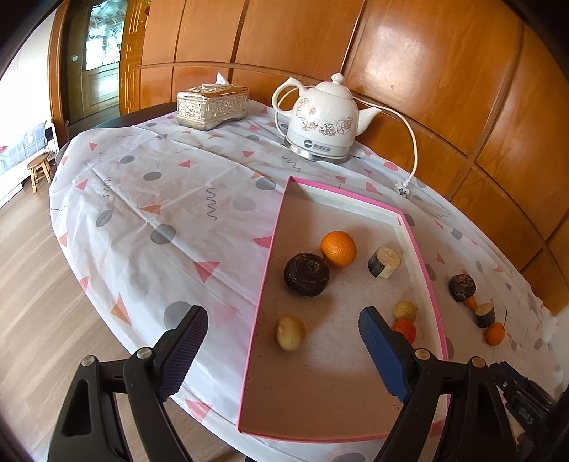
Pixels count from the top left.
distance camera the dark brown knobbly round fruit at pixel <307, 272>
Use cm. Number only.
19.2
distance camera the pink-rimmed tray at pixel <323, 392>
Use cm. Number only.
14.3
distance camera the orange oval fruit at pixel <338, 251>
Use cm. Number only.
20.9
